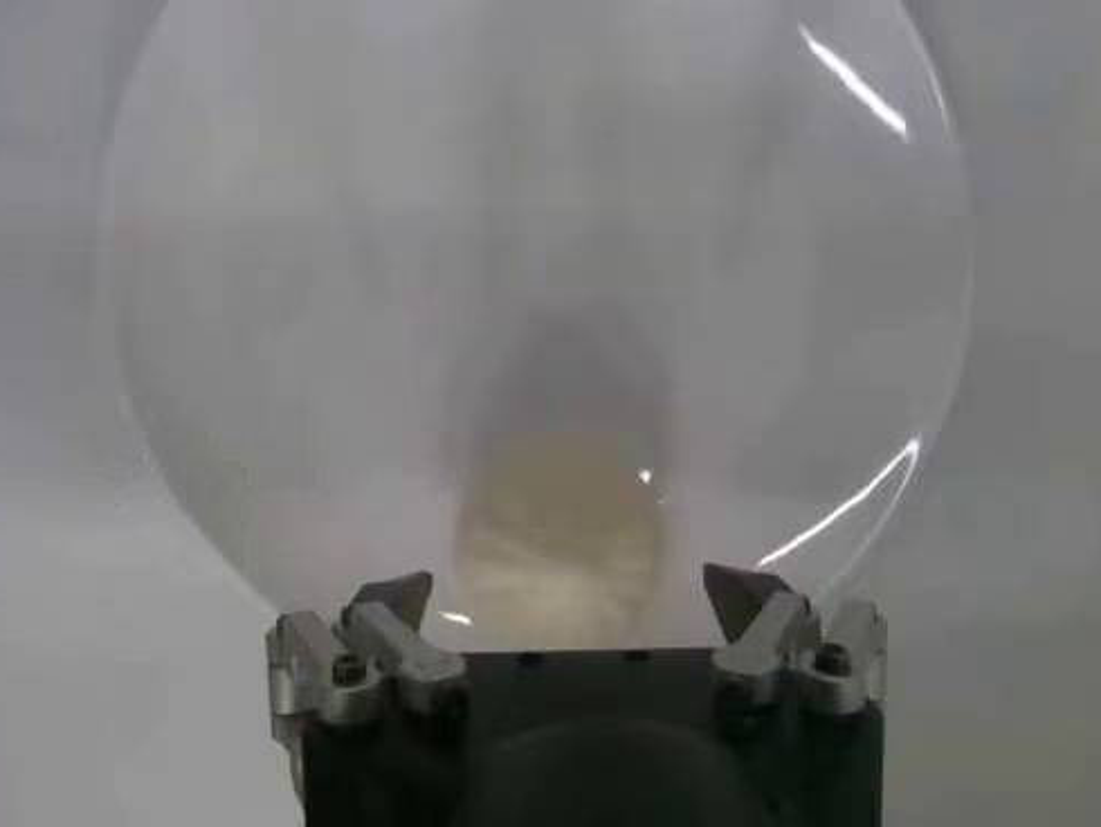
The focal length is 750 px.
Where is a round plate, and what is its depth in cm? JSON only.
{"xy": [538, 250], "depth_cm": 28.6}
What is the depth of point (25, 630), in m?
0.28
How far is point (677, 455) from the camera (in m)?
0.30
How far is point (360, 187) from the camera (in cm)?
27.3
